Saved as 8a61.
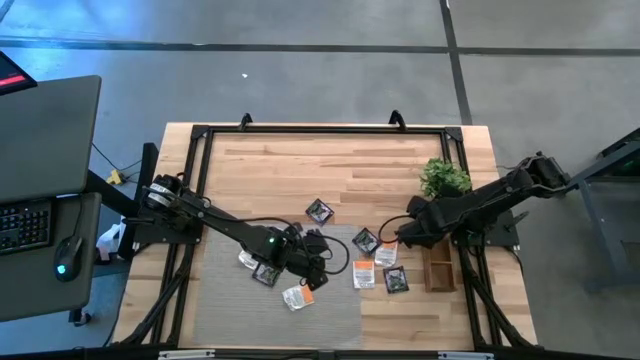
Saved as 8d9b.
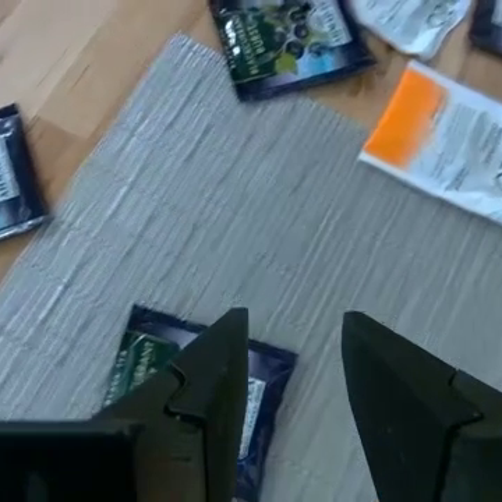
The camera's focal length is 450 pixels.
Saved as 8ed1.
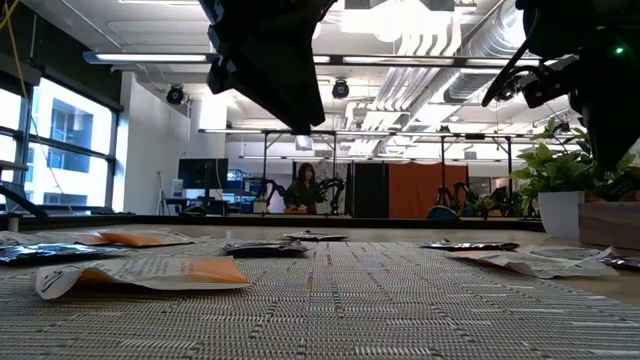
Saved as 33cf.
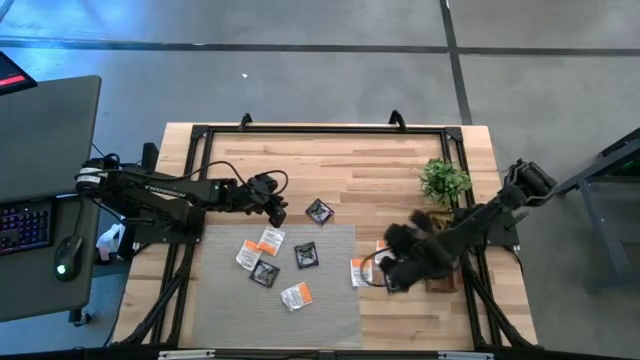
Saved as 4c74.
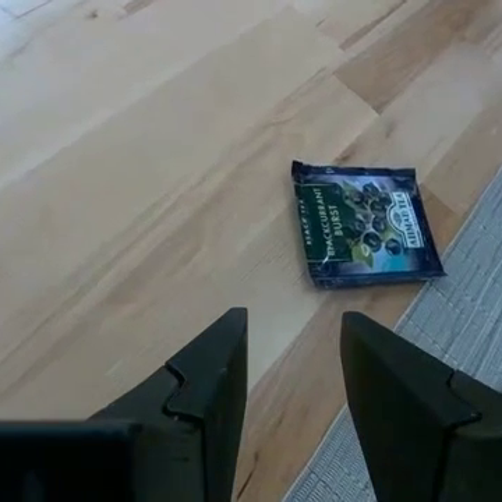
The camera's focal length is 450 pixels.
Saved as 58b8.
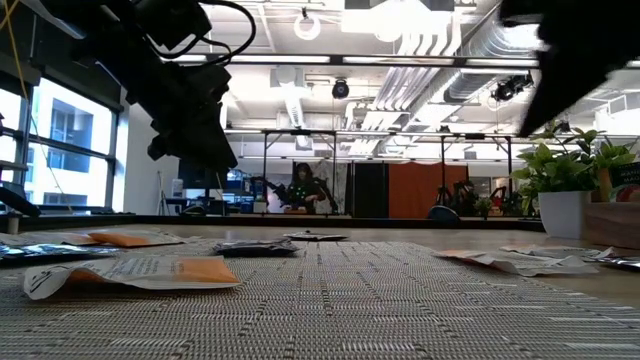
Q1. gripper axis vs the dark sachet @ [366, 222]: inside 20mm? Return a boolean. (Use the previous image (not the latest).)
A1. false

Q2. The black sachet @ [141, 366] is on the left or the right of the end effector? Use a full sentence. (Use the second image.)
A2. Compared with the jaws, the black sachet @ [141, 366] is off to the left.

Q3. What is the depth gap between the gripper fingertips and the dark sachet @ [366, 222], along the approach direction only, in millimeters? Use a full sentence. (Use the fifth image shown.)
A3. Counting only the direction the gripper points, the dark sachet @ [366, 222] is ahead of the jaw tips by 122mm.

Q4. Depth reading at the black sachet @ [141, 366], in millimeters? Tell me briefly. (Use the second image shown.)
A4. The black sachet @ [141, 366] lies at roughly 197mm from the camera.

